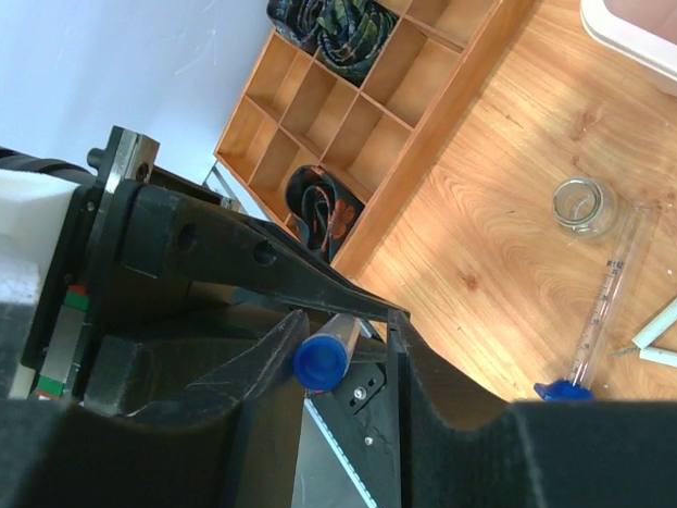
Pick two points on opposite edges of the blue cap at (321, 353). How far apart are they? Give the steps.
Real size ≈ 1.4 cm
Edge pixels: (321, 334), (321, 389)
Size in pixels = 389 - 334 = 55 px
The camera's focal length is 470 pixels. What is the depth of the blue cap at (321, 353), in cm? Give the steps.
Depth = focal length * real size / size in pixels = 470 * 1.4 / 55 = 12.0 cm
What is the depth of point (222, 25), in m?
0.54
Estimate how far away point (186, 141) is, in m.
0.62
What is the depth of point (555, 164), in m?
0.41
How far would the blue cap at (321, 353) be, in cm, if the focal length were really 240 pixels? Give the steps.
Depth = focal length * real size / size in pixels = 240 * 1.4 / 55 = 6.1 cm
